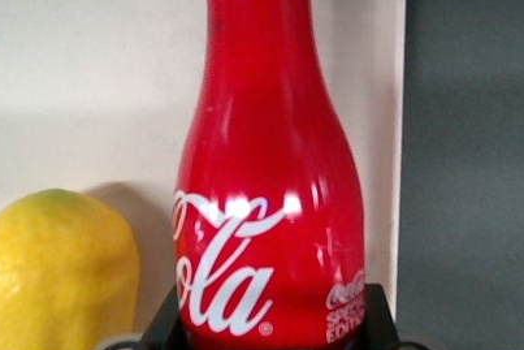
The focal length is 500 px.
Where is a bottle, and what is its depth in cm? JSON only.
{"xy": [267, 199], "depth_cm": 11.1}
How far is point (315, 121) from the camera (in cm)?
11.9
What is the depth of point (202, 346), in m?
0.120
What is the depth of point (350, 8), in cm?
18.4
